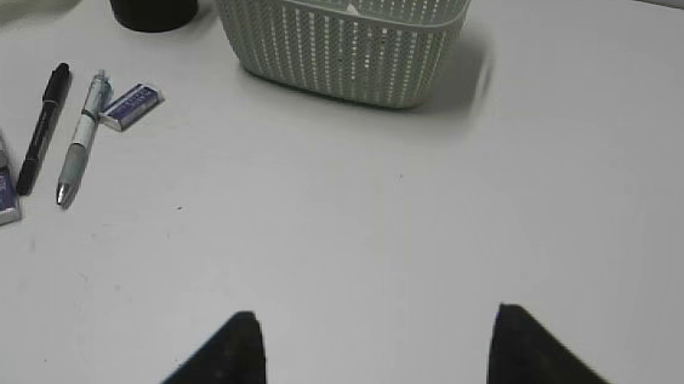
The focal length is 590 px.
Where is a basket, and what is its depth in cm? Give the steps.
Location: (358, 32)
Opposite edges: (227, 35), (457, 35)
Size in the image = 457 - 227 = 230 px
Real size ≈ 18.6 cm
Distance from the camera = focal length * real size / size in the image = 590 * 18.6 / 230 = 47.7 cm
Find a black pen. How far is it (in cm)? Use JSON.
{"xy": [53, 95], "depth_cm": 47.0}
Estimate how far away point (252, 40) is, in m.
0.48
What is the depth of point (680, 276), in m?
0.42
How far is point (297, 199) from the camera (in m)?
0.44
